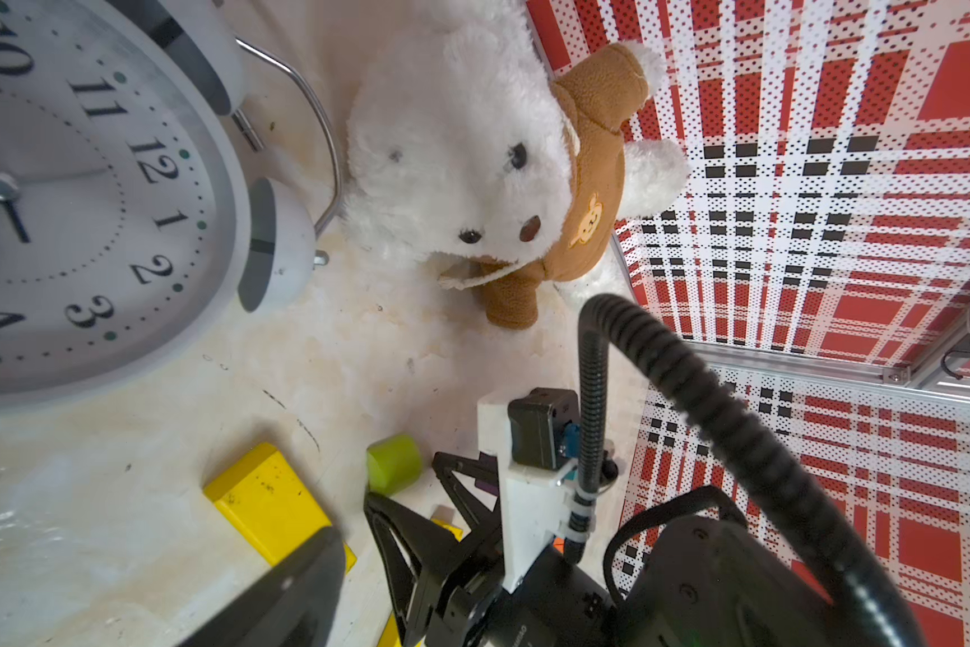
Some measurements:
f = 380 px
Looking at the image, how far left or right of the fingertips is the plush bear seen at x=496, y=169 in millimeters? Leave out the unit. Use signs: + is right.
Answer:
-14
Along the tool's pointing axis, how far past the tip is the white alarm clock seen at x=115, y=192 in millimeters? Leave out the unit.
Answer:
50
In the left-right direction, how far is the white alarm clock seen at x=115, y=192 from the fingers in millimeters? Leave out the unit. Count right as positive.
Answer:
-116
Ignoring left-right and up-down, how far ahead of the fingers along the gripper's axis is the plush bear seen at x=496, y=169 in millimeters? Leave out the unit.
Answer:
134
